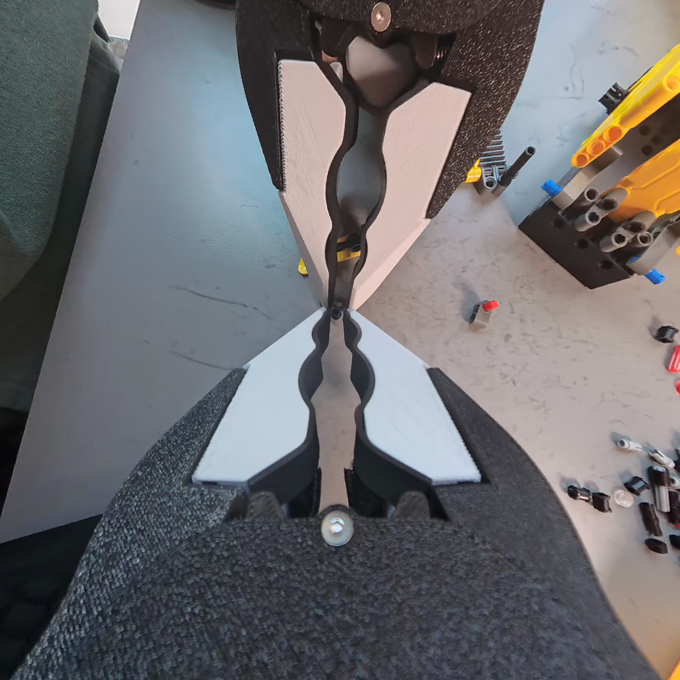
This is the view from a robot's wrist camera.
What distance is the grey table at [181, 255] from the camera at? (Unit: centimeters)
roughly 17.0 cm
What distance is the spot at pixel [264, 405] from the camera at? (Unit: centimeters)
roughly 8.2 cm
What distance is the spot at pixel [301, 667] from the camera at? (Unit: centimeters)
roughly 3.8 cm
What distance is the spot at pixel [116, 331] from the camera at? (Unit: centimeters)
roughly 16.5 cm
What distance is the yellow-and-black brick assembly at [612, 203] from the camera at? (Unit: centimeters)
roughly 13.5 cm
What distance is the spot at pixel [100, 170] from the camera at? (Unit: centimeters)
roughly 17.3 cm
